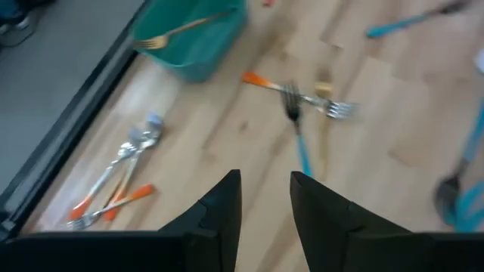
Which way, left or right in the image, would the gold fork at (156, 42) be shoved if the teal-handled utensil at (380, 30) were pushed straight into it? Answer: left
Which way must the camera pan, right or left, for the gold fork at (156, 42) to arrive at the middle of the frame? Answer: left
Would a small rightward shift of the gripper, as seen by the wrist camera, take it toward or away from the teal-handled utensil at (380, 30)? Answer: toward
